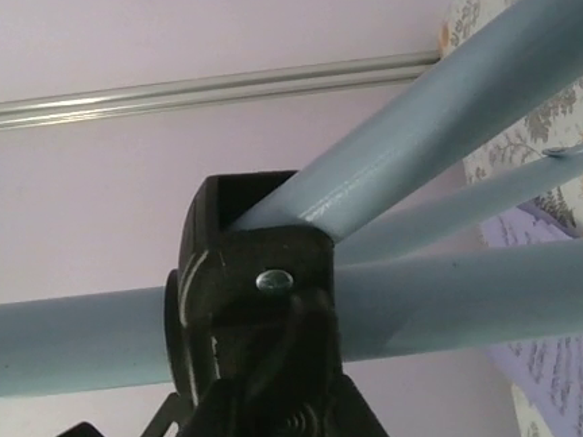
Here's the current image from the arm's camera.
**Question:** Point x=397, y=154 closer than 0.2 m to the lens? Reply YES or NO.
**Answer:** YES.

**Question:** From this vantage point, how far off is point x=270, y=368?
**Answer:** The camera is 0.088 m from point x=270, y=368.

